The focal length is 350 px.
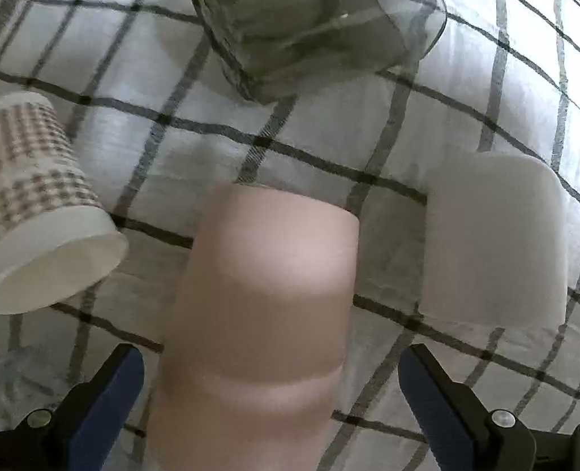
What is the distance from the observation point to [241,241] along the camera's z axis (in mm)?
106

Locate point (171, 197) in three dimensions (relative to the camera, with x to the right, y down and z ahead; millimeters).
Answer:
(-57, -19, 162)

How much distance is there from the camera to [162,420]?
103 mm

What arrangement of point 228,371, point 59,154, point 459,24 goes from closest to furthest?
point 228,371 < point 59,154 < point 459,24

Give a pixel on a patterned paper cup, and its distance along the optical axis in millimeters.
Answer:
(40, 203), 105 millimeters

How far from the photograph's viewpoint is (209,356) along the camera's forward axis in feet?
0.329

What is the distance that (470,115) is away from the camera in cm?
16.2

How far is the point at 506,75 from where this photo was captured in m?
0.161

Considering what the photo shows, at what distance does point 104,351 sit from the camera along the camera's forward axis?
6.42 inches

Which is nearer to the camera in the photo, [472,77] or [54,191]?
[54,191]

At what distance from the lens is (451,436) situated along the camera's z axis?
0.072 meters

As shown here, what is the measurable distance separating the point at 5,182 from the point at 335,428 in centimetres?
19.5

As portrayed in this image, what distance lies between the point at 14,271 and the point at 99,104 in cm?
10.7

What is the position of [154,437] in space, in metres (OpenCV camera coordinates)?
(-0.049, 0.073, 0.104)

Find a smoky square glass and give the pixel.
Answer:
[314, 11]

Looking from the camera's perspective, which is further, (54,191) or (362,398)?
(362,398)

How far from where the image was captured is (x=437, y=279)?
0.403 ft

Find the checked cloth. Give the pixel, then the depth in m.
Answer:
(529, 107), 0.162 m

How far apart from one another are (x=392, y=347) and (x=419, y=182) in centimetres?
8.3

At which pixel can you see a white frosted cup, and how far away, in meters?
(493, 240), 0.106 meters

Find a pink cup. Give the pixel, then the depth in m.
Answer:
(258, 338), 0.099 m

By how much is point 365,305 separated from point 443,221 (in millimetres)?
60
